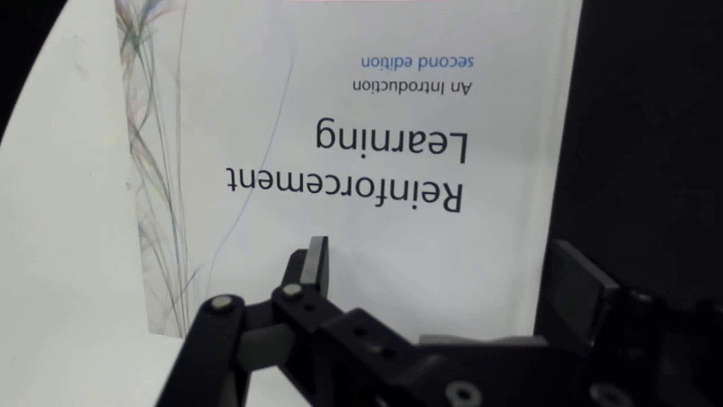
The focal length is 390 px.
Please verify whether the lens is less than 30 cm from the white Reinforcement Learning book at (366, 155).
yes

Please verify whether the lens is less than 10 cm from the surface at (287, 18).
no

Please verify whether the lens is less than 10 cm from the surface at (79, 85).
no

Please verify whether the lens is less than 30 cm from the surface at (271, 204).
yes

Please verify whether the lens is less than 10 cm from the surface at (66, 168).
no

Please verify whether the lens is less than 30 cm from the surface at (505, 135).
yes

